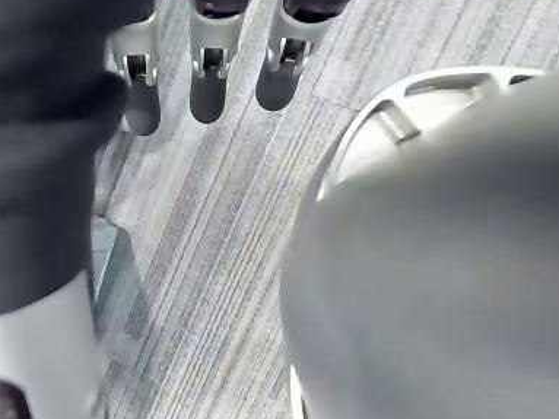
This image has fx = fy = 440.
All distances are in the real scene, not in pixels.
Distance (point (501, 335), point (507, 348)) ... 0.3 cm.
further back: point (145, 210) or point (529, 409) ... Point (145, 210).
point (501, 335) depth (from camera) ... 12.8 cm.
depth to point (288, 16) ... 12.0 cm.
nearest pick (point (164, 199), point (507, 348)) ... Point (507, 348).
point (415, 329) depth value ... 14.8 cm.
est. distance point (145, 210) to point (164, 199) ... 3.4 cm.
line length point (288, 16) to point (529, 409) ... 11.3 cm.
